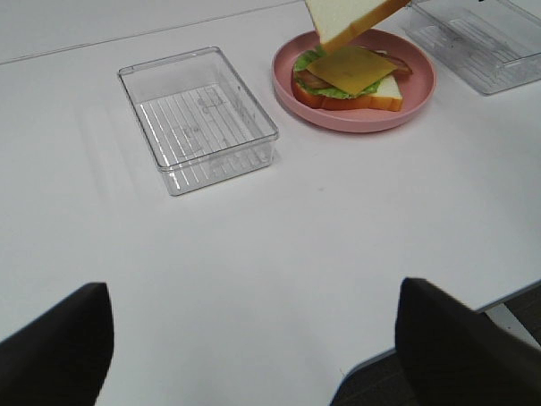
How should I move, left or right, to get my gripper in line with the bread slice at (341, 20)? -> Right
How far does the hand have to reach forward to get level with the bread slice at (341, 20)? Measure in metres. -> 0.421m
